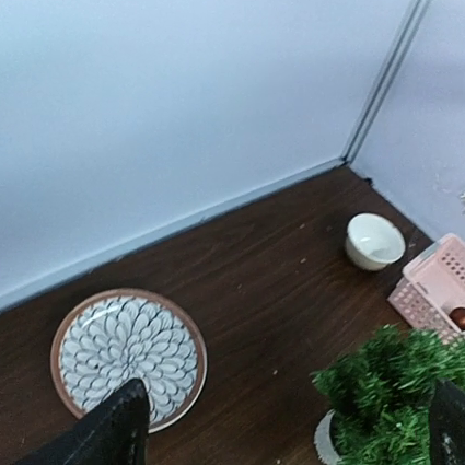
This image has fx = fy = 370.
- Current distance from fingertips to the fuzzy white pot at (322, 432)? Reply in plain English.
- Straight-line range from the fingertips to the fuzzy white pot at (322, 432): 41.2 cm.
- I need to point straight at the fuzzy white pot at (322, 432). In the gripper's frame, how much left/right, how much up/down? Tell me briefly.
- Go 4.4 cm right and 35.3 cm down.
